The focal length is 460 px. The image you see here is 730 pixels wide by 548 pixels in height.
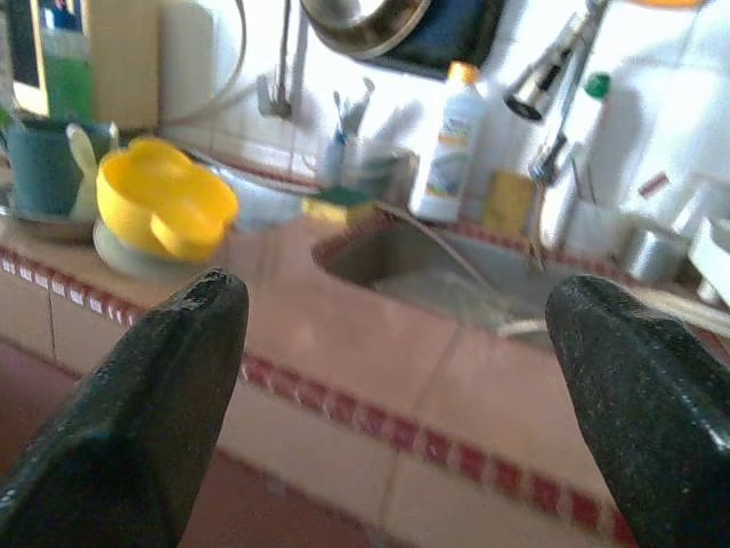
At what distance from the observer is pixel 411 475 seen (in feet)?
0.81

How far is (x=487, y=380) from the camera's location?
12.28 inches

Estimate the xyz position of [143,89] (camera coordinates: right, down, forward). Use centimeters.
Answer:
(-42.0, -34.2, 87.6)

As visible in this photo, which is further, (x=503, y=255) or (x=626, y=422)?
(x=503, y=255)

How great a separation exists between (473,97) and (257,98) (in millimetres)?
429

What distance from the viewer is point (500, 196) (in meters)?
0.71

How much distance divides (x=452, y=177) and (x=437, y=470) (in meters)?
0.51

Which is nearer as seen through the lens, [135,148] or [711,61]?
[135,148]

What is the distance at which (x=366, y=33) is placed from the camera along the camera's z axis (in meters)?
0.69

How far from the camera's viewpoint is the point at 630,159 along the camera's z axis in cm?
65.5

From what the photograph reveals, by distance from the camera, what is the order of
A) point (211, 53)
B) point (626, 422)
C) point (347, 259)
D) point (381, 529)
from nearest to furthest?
point (626, 422) < point (381, 529) < point (347, 259) < point (211, 53)

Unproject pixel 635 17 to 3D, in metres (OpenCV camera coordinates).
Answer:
(0.365, -0.335, 0.611)

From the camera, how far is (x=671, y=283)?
61.4 centimetres

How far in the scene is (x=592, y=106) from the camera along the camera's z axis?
0.60m

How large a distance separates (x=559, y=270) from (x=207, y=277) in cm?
64.4

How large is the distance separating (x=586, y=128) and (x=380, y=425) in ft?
1.75

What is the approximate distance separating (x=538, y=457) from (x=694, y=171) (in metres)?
0.57

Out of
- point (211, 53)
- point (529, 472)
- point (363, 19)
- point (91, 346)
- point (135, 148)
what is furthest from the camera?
point (211, 53)

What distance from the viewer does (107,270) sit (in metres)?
0.37

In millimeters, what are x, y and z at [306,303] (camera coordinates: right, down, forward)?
(-46, 28, 374)

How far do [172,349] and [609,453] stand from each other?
0.237ft

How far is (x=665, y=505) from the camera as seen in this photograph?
64 millimetres
